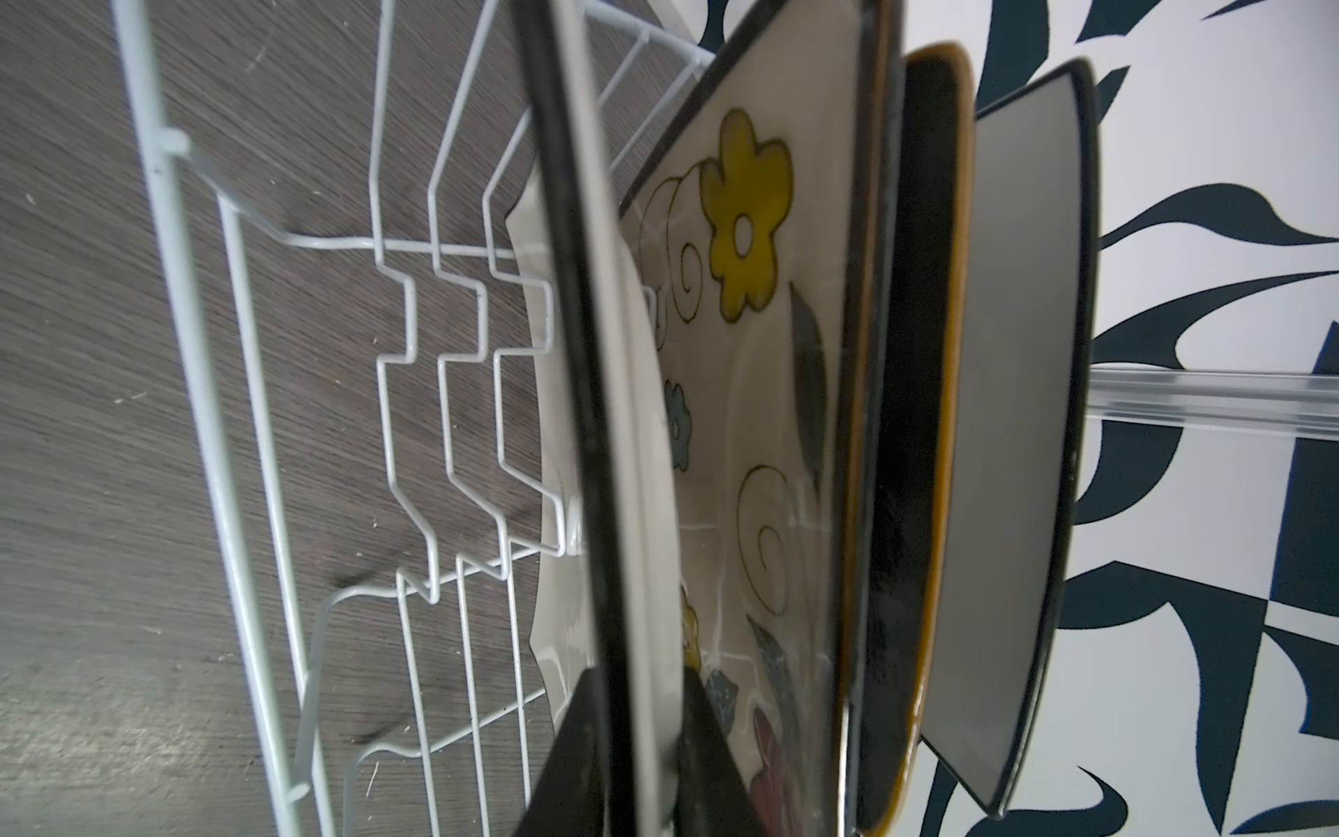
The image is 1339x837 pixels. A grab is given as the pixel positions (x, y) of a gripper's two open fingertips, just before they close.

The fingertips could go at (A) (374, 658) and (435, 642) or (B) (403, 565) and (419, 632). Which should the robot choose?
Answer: A

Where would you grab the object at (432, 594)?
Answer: [[365, 635], [436, 635]]

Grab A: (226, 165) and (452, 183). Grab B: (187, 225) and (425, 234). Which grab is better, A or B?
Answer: B

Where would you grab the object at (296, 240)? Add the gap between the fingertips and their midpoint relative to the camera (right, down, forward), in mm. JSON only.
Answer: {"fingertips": [[312, 183], [420, 221]], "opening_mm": 41, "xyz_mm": [-117, -90, 204]}

